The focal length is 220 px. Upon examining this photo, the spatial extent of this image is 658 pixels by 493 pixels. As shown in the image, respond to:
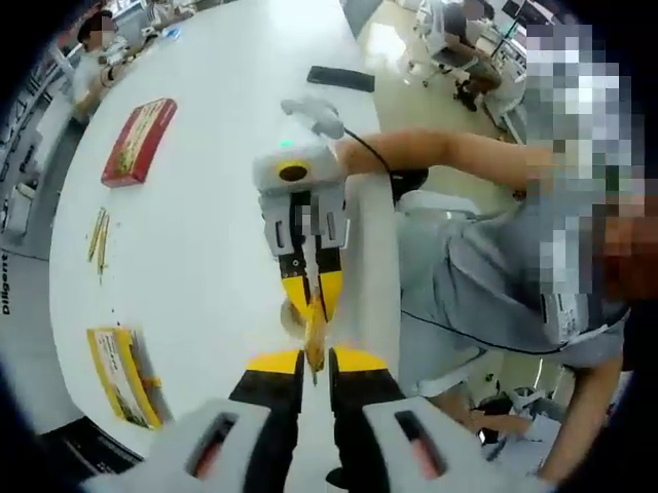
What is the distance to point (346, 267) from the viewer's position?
1.137ft

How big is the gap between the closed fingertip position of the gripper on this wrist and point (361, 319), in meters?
0.227

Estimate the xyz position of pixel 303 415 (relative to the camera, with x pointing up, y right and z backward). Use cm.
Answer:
(-30.0, -3.7, -30.7)

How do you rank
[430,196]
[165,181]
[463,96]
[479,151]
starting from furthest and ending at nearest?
1. [463,96]
2. [430,196]
3. [165,181]
4. [479,151]

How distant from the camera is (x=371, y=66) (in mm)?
1431

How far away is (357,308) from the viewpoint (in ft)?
1.104

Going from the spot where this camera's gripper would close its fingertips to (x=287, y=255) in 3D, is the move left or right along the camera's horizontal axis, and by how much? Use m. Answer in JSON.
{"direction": "left", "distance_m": 0.034}

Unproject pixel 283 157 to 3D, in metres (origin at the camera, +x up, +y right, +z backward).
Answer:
(0.069, -0.031, -0.150)

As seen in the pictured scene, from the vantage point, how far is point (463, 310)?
427 mm

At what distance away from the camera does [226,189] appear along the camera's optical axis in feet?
1.179

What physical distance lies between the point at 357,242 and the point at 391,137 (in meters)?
0.184

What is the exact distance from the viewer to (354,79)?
0.417m

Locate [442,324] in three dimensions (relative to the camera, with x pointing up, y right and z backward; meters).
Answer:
(-0.201, 0.319, -0.499)

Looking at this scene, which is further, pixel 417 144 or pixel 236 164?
pixel 236 164

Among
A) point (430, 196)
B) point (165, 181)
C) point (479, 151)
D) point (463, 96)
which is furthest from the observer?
point (463, 96)

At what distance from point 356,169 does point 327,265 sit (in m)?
0.182

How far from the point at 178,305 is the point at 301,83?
55.6 cm

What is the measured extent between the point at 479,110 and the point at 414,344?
91.54 inches

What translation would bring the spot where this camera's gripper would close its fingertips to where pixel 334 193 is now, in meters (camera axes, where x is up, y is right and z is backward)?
(0.105, 0.012, -0.083)

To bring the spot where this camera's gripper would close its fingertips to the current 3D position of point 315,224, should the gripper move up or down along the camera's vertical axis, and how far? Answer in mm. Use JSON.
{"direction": "up", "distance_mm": 75}

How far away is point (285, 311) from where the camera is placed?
25.9 centimetres

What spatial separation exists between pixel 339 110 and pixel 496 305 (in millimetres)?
534

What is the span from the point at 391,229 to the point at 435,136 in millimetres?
186

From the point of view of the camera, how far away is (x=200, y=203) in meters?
0.352

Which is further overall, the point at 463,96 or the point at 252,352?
the point at 463,96

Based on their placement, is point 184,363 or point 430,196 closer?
point 184,363

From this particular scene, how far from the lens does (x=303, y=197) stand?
212 millimetres
